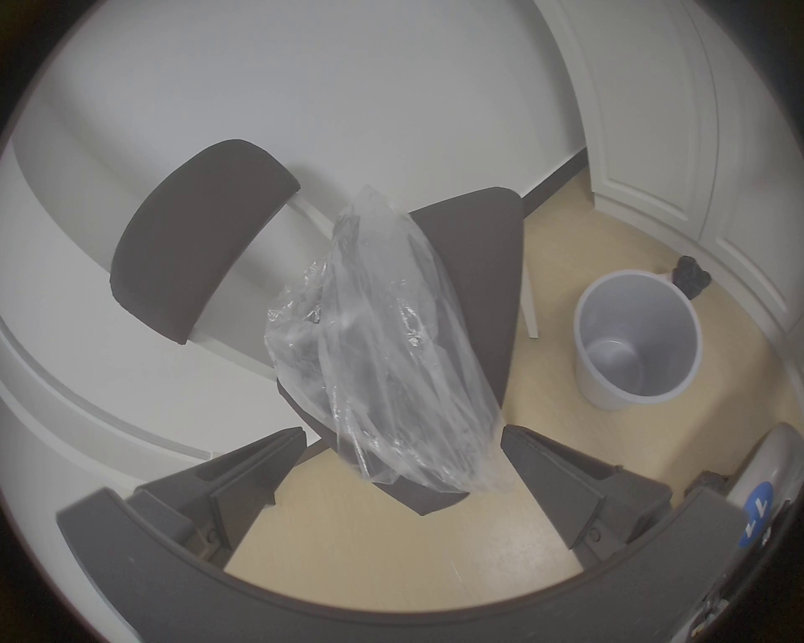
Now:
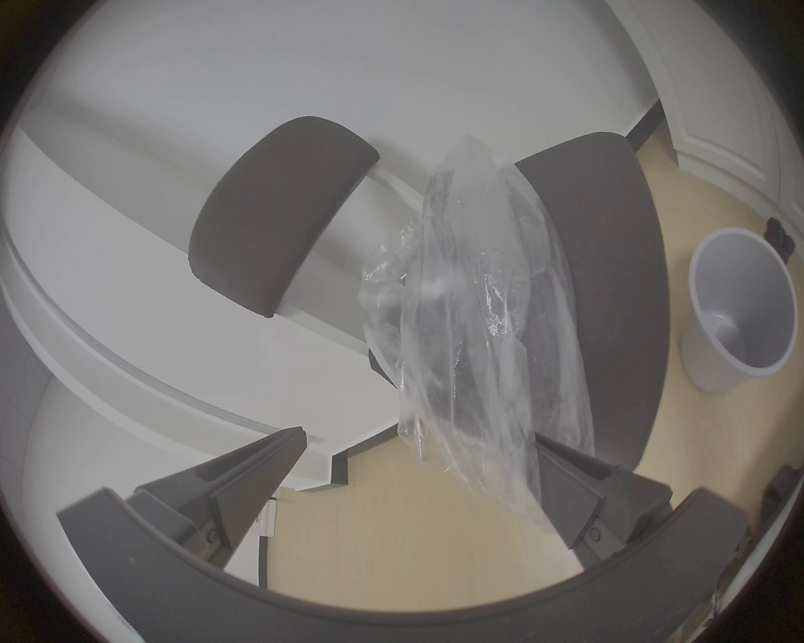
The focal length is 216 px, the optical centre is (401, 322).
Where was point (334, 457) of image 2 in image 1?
hidden
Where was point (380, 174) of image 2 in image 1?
[298, 203]
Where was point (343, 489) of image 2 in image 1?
[271, 508]
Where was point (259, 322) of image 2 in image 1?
[169, 346]
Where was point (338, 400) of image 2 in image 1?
[255, 421]
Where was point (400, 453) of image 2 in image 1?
[323, 471]
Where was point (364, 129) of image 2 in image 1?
[291, 155]
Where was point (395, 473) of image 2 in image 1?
[319, 491]
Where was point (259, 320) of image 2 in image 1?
[171, 345]
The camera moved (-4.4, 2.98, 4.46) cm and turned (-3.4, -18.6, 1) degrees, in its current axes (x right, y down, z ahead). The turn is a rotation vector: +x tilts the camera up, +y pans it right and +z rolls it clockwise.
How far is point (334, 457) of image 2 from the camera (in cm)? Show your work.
In image 1: hidden, so can't triangulate
Depth by eye ≈ 97.9 cm
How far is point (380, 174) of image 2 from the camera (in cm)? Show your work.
In image 1: (298, 203)
Lens distortion: too large to triangulate
Depth by eye ≈ 39.5 cm
